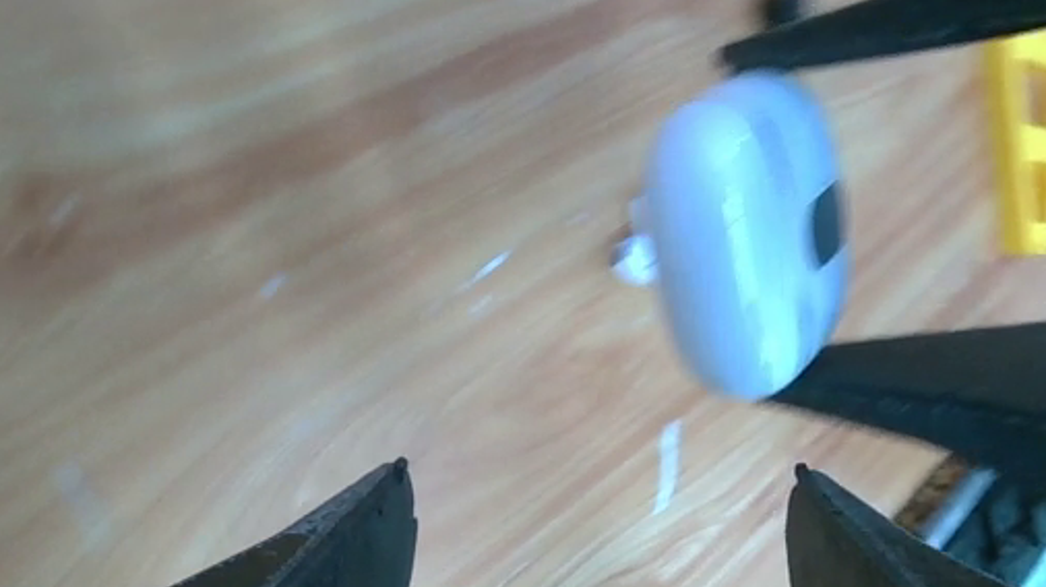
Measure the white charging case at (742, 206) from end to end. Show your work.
Real size ≈ 4.9 cm
Edges: (707, 91), (795, 376)
Size in pixels = sqrt((795 - 707)^2 + (376 - 91)^2) = 298 px
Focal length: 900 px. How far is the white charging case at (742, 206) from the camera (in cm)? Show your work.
Distance from the camera = focal length * real size / size in pixels = 900 * 4.9 / 298 = 14.8 cm
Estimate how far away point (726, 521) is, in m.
0.364
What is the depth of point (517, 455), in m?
0.294
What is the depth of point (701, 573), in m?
0.356
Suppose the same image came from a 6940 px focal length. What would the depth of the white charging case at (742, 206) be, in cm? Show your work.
Distance from the camera = focal length * real size / size in pixels = 6940 * 4.9 / 298 = 114.1 cm
